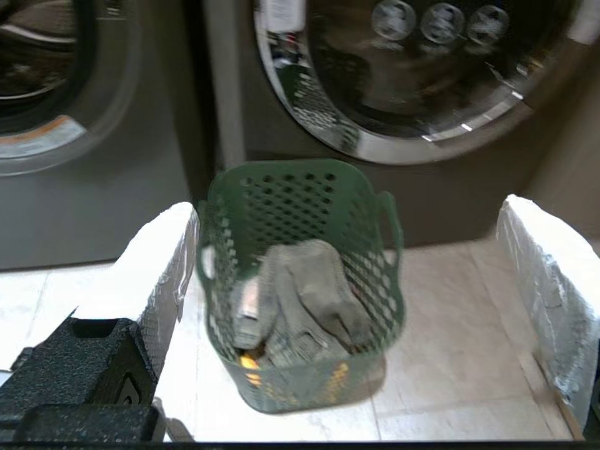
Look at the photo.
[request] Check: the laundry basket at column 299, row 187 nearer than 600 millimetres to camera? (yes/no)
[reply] No
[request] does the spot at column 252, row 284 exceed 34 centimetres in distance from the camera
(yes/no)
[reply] Yes
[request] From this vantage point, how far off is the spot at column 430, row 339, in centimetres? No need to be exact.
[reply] 88 centimetres
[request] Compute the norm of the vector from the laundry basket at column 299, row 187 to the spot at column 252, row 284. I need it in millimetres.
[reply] 210 millimetres
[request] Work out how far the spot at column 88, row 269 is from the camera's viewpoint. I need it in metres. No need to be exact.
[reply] 0.96 metres
